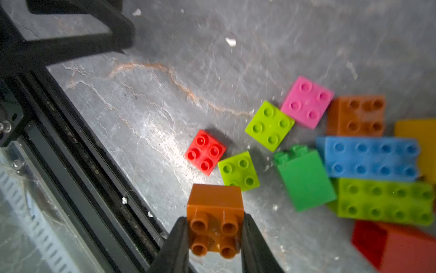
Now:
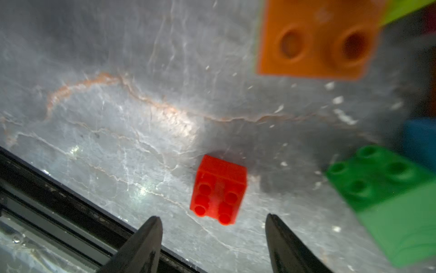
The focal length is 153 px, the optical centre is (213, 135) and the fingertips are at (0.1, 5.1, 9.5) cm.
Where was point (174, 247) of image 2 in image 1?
[152, 203]
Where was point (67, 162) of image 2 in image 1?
[103, 110]
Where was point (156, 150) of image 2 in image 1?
[171, 117]
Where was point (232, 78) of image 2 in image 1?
[230, 88]
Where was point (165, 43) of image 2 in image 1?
[201, 59]
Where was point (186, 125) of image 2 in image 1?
[196, 106]
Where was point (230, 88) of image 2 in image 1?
[228, 92]
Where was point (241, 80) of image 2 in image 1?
[235, 90]
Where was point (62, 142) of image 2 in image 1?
[108, 95]
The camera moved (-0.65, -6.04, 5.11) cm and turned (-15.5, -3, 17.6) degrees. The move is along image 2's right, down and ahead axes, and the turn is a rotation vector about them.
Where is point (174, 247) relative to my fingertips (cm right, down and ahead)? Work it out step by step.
In image 1: (152, 203)
Lens distortion: small
Without the rotation = (152, 203) rotated by (15.5, 3, -17.6) degrees = (181, 170)
Parallax in y = 170 - 247 = -77 px
Pixels from centre = 170 - 135 = 35 px
Depth = (focal length * move down - pixels from centre * move ahead) / parallax = (153 * (-6.04) - 35 * 5.11) / (-77) = (-924.12 - 178.85) / (-77) = -1102.97 / (-77) = 14.3 cm
Right of the camera ≈ -3.7 cm
Down from the camera ≈ 9.8 cm
From the fingertips = (right, down, depth) - fingertips = (-3.7, 9.8, 14.3) - (0.1, 5.1, 9.5) = (-3.8, 4.7, 4.8) cm
If I closed now, would that point be between the fingertips? no
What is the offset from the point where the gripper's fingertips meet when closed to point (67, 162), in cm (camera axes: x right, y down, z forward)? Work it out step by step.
In image 1: (103, 110)
Lens distortion: small
Without the rotation = (103, 110) rotated by (15.5, 3, -17.6) degrees = (101, 102)
Parallax in y = 102 - 162 = -60 px
Pixels from centre = 102 - 135 = -33 px
Depth = (focal length * move down - pixels from centre * move ahead) / parallax = (153 * (-6.04) - (-33) * 5.11) / (-60) = (-924.12 - (-168.63)) / (-60) = -755.49 / (-60) = 12.6 cm
Right of the camera = (x - centre x) * depth / focal length = (67 - 213) * 12.6 / 153 = -12.0 cm
Down from the camera = (y - centre y) * depth / focal length = (162 - 135) * 12.6 / 153 = 2.2 cm
From the fingertips = (right, down, depth) - fingertips = (-12.0, 2.2, 12.6) - (0.1, 5.1, 9.5) = (-12.1, -2.9, 3.1) cm
If I closed now, would that point be between the fingertips? no
